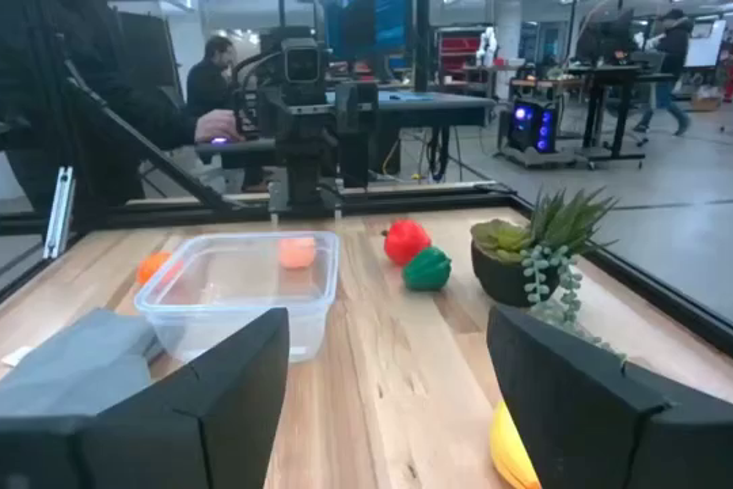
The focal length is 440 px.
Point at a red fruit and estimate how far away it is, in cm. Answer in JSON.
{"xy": [407, 239], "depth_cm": 55.1}
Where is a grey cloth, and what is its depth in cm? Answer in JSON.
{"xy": [84, 371], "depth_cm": 32.8}
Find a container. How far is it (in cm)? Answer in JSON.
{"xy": [224, 280], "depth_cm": 51.9}
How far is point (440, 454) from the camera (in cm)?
29.6
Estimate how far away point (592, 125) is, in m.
4.489
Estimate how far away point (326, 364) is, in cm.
38.9
